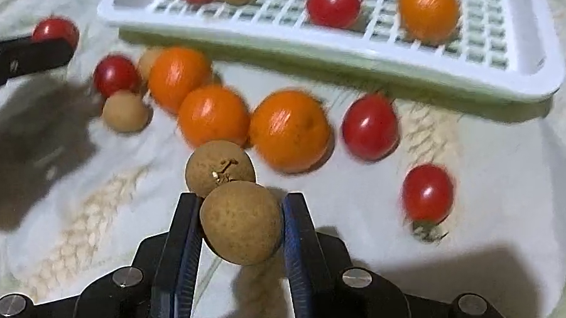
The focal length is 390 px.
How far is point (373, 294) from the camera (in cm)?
7.0
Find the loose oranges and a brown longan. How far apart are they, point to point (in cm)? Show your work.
Loose oranges: at (291, 132), depth ≈ 17.0 cm
Brown longan: at (242, 221), depth ≈ 10.9 cm
Difference across the image ≈ 3.1 cm
Depth difference = 17.0 − 10.9 = 6.1 cm
Straight-line distance = √(difference across the image² + depth difference²) = √(3.1² + 6.1²) = 6.8 cm
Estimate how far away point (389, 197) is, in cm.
16.5
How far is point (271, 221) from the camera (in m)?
0.11
